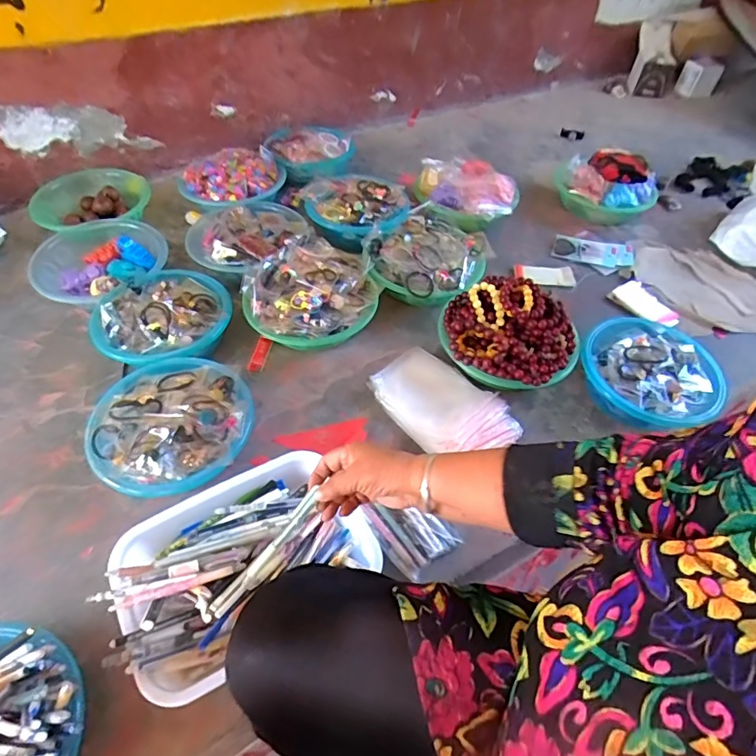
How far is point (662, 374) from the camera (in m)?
0.79
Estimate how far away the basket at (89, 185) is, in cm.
109.3
